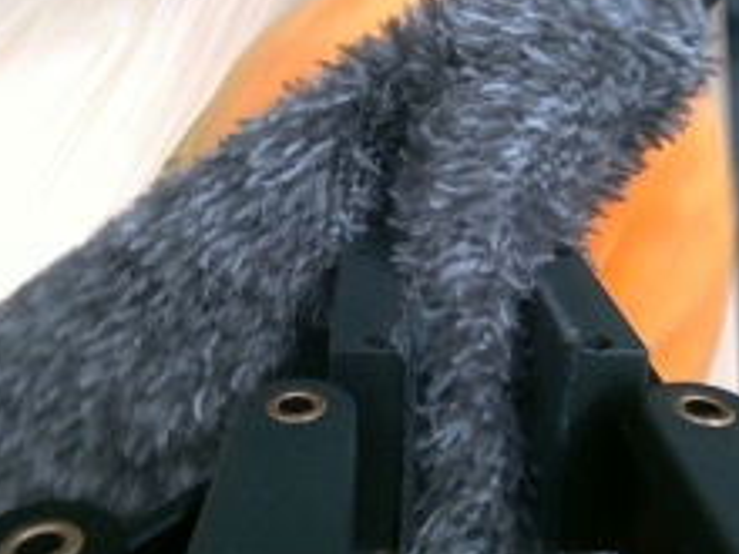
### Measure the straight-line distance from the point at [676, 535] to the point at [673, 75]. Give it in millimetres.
~61 mm

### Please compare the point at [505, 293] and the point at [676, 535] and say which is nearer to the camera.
the point at [676, 535]

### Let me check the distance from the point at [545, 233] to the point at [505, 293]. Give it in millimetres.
~11 mm

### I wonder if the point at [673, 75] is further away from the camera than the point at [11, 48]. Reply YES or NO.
NO

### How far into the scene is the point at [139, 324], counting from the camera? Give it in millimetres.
~94 mm

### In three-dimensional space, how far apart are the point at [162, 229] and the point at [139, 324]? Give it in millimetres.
~12 mm

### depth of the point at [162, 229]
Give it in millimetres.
~95 mm

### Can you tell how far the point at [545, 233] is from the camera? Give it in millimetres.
~93 mm

